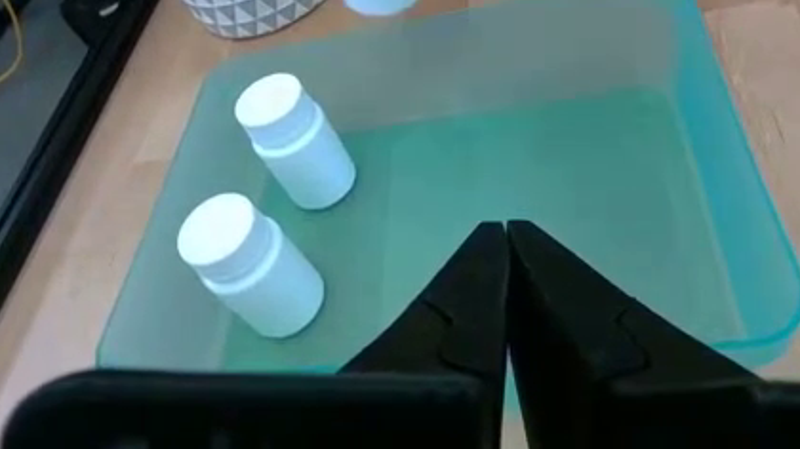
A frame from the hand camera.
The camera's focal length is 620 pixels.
The bottle at pixel (256, 271), length end to end?
Answer:
7.6 cm
how wide the bottle at pixel (256, 271) is?
Answer:
3.7 cm
